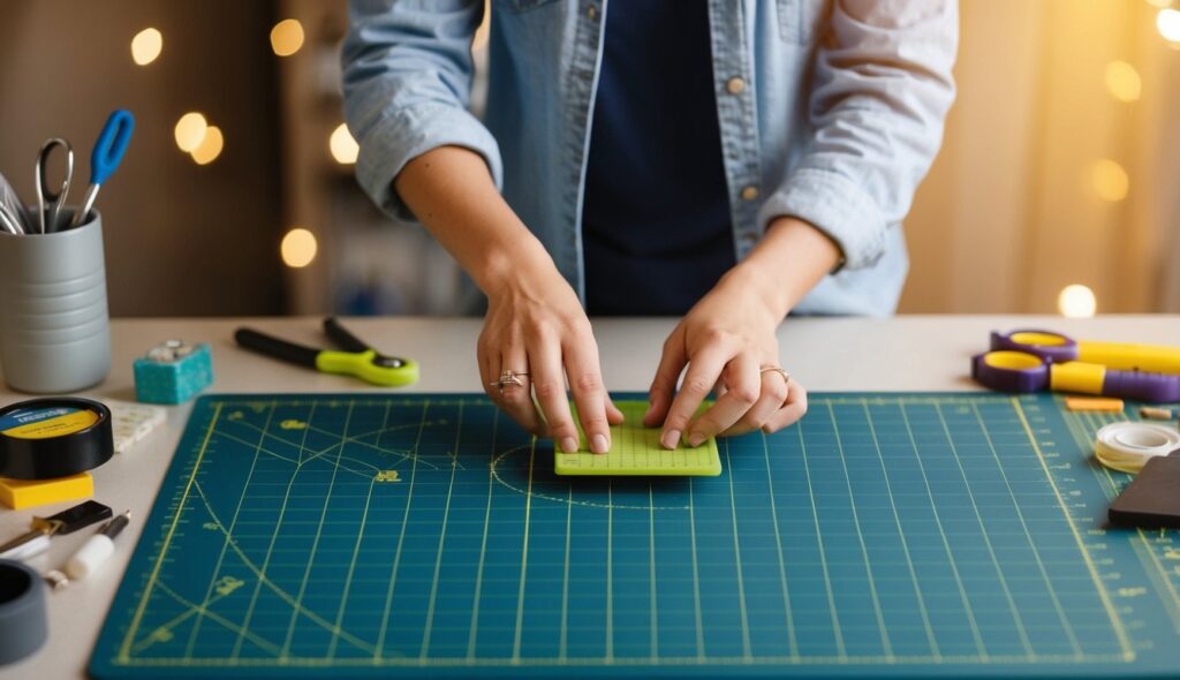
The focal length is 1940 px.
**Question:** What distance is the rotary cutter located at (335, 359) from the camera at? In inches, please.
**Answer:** around 63.1 in

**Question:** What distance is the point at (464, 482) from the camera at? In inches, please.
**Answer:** around 56.0 in

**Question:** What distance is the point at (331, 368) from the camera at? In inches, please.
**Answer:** around 63.2 in

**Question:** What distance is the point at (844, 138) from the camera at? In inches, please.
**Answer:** around 63.6 in

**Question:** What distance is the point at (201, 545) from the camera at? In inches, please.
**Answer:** around 52.7 in

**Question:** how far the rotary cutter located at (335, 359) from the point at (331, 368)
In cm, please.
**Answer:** around 0.9 cm

